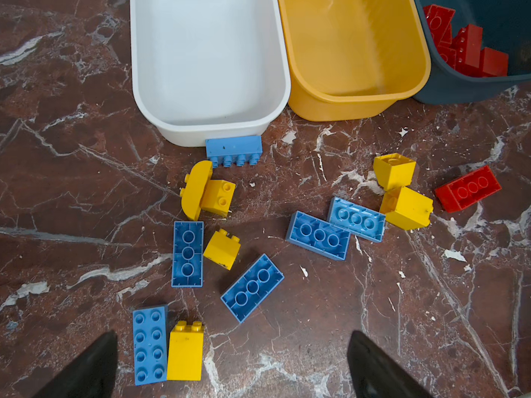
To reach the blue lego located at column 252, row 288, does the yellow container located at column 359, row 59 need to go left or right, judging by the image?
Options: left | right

left

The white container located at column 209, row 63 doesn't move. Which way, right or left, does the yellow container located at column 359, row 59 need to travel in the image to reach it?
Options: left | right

left

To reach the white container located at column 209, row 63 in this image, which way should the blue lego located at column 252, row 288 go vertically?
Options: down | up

up

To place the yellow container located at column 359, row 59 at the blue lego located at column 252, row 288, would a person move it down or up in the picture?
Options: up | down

down

